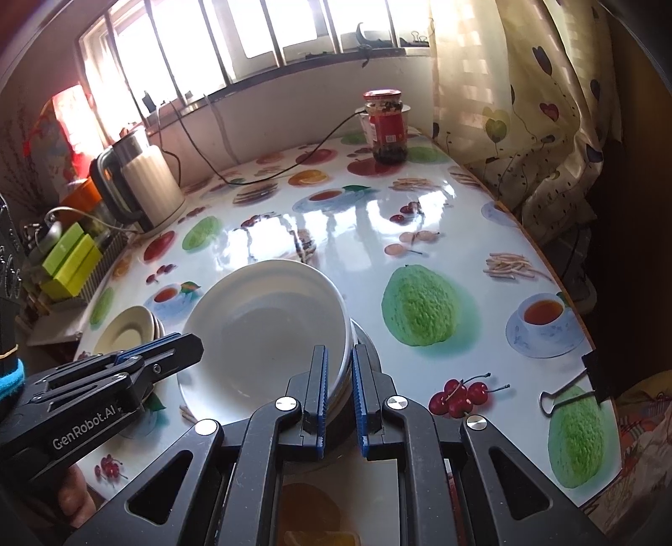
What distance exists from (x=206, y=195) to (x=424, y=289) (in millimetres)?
528

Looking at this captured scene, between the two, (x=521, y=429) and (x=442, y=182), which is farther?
(x=442, y=182)

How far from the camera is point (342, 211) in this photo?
34.9 cm

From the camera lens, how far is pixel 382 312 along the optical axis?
0.233 meters

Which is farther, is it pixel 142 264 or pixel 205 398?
pixel 142 264

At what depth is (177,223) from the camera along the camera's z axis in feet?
1.533

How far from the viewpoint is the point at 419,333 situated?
21.1 centimetres

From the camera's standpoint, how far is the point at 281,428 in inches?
2.74

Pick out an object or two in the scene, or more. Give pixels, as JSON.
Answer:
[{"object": "bright blue cuff", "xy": [11, 378]}]

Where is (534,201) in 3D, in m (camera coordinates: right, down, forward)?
(0.403, -0.169, 0.388)

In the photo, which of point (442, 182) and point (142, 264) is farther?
point (142, 264)

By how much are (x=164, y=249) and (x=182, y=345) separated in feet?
1.251

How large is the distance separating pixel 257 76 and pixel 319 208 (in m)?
0.433

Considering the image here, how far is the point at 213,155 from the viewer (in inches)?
22.99

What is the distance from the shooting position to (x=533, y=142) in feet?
1.143

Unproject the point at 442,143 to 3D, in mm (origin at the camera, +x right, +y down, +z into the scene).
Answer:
(244, -322, 486)

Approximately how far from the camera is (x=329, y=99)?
509mm

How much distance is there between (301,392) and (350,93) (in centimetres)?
65.1
